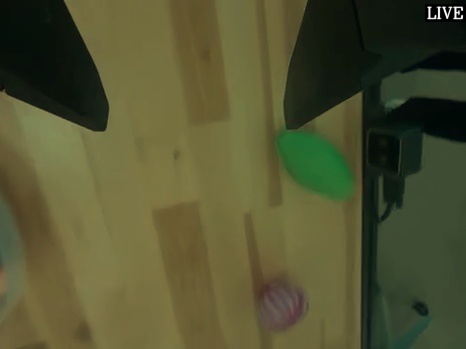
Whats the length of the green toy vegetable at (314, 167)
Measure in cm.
About 9.2 cm.
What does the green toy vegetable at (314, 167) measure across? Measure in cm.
About 4.9 cm.
